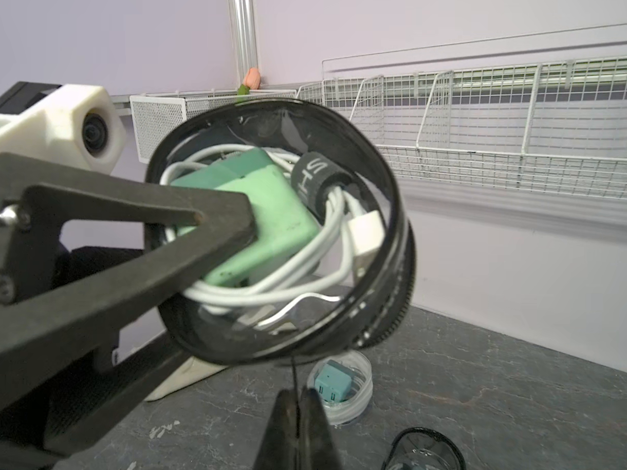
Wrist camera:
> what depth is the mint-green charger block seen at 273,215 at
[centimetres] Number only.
10.8
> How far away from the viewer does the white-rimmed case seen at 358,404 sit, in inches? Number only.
18.2
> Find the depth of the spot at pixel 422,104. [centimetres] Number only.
57.1
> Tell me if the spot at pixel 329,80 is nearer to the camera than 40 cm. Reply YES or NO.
NO
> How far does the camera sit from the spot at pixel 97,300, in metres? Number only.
0.077
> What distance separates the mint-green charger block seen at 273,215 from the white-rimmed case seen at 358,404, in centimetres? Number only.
41.8
